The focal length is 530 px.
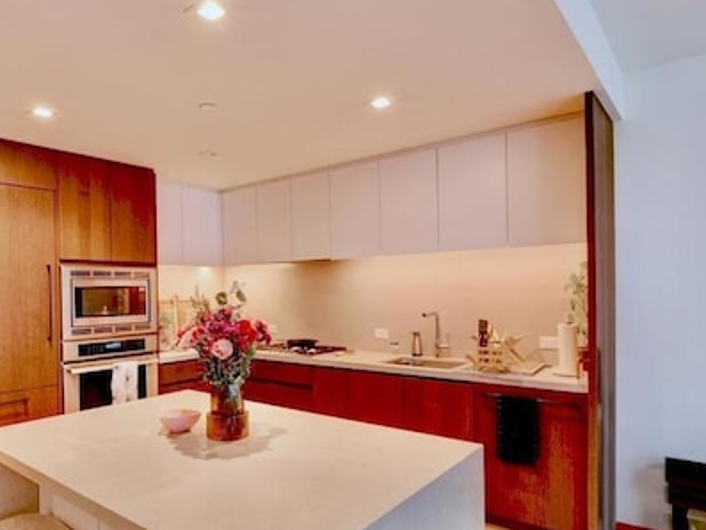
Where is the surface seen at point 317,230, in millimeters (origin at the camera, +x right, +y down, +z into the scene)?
(-275, -246, 3878)

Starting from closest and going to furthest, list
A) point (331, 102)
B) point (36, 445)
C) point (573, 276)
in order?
point (36, 445), point (331, 102), point (573, 276)

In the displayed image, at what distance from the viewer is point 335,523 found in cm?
109

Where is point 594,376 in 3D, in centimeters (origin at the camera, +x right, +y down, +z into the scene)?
(113, 53, 262)

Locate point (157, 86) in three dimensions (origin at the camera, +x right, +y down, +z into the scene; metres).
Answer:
(-0.86, -0.78, 2.27)

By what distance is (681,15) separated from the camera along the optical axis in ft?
7.94

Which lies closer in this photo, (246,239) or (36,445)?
(36,445)

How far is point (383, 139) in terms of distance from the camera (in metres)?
3.26

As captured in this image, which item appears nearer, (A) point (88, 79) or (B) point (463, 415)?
(A) point (88, 79)

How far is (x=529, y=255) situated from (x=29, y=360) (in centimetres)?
305

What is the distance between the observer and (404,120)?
2.92 m

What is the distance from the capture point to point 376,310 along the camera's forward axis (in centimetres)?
394

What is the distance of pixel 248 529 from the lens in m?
1.05

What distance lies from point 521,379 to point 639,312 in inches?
26.7

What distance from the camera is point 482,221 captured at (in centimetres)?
318

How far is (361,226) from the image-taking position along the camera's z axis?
3662 mm

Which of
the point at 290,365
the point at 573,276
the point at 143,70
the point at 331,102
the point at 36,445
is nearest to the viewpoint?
the point at 36,445

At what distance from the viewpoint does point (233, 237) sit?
4384 millimetres

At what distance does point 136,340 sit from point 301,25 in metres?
2.50

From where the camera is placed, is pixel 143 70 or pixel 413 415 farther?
pixel 413 415

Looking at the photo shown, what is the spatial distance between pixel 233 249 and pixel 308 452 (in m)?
3.02

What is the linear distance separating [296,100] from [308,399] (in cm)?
198

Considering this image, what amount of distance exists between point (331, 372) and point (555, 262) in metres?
1.51
